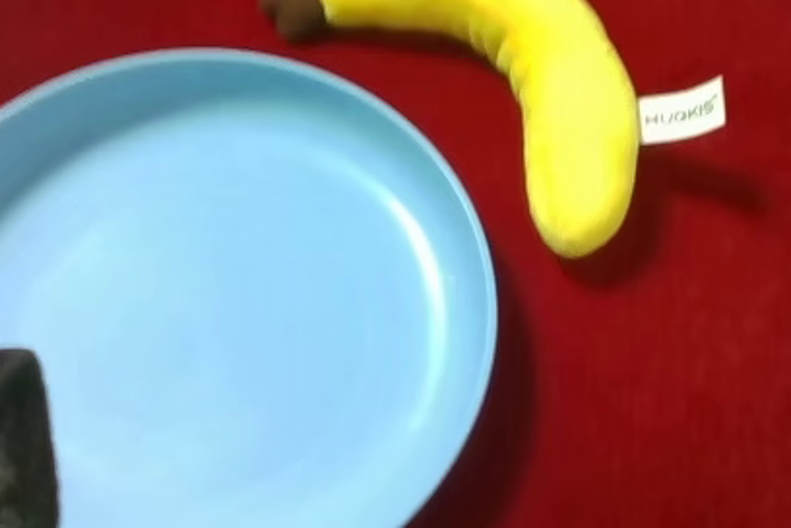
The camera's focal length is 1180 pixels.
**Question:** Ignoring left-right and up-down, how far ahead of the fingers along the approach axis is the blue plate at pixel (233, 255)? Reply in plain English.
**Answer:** Looking down the gripper's axis, the fingertips are behind the blue plate at pixel (233, 255) by 11.5 inches.

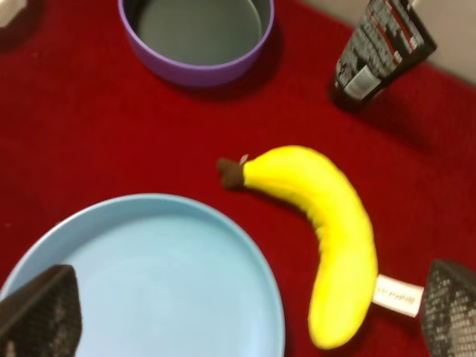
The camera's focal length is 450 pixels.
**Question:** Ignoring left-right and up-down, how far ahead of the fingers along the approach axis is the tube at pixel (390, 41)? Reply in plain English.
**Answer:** Looking down the gripper's axis, the fingertips are behind the tube at pixel (390, 41) by 11.0 inches.

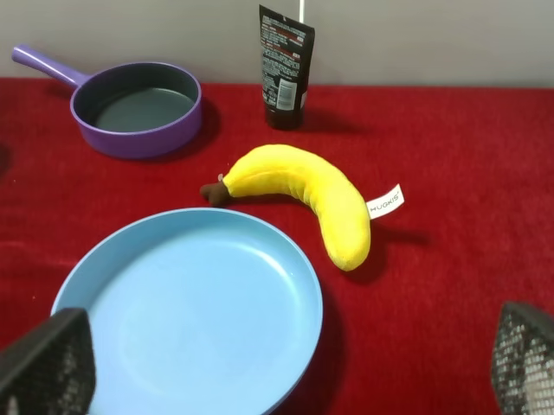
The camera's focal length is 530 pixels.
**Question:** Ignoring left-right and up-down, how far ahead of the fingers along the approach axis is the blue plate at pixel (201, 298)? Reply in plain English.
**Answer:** Looking down the gripper's axis, the fingertips are behind the blue plate at pixel (201, 298) by 11.3 inches.

